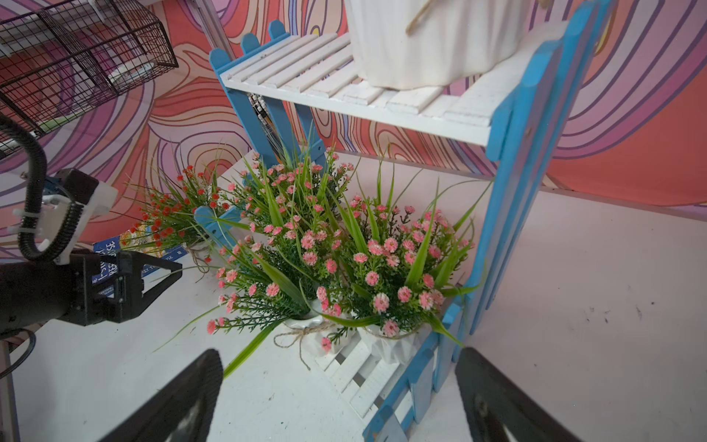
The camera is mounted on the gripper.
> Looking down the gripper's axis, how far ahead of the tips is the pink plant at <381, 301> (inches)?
~2.6 in
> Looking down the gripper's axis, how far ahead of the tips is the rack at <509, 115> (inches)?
~1.4 in
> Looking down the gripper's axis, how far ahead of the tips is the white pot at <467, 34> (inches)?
~2.7 in
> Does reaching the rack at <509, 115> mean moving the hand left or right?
Right
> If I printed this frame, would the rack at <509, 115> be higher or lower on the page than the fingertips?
Higher
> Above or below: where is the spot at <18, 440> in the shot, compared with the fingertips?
Below
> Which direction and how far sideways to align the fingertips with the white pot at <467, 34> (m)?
Right: 0.054 m
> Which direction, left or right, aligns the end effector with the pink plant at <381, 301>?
Right
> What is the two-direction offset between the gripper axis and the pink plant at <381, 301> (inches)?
Right: 1.0 in; down: 1.4 in
